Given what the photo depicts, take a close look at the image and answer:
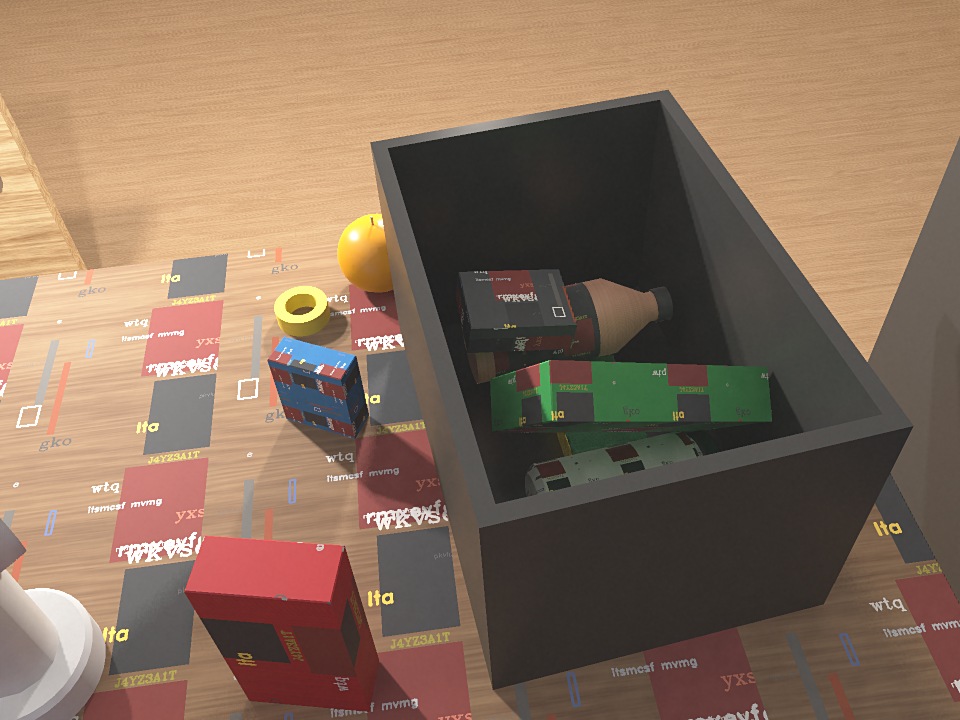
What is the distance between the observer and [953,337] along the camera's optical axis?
3.540 feet

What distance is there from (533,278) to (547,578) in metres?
0.278

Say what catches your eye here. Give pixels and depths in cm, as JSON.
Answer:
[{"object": "box", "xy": [514, 311], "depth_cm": 71.1}]

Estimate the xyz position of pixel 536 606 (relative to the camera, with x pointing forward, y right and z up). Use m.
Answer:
(0.572, 0.036, -0.157)

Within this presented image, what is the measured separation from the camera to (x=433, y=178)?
76.6 centimetres

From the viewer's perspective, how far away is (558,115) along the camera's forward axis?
75.4cm

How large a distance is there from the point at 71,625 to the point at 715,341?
1.800 feet

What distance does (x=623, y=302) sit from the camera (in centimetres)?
77.1

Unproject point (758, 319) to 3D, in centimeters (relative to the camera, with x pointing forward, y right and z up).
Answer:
(66.5, 20.6, 3.0)

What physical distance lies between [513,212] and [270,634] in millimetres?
427

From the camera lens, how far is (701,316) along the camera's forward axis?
2.534 feet

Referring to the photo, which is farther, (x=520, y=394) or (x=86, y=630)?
(x=86, y=630)

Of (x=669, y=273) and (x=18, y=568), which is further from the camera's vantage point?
(x=669, y=273)

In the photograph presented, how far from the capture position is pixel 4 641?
59.3 centimetres

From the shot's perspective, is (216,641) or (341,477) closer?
(216,641)

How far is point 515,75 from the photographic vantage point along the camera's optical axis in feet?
9.414

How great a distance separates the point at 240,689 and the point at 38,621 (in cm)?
14.9

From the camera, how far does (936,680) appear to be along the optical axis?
64.2cm
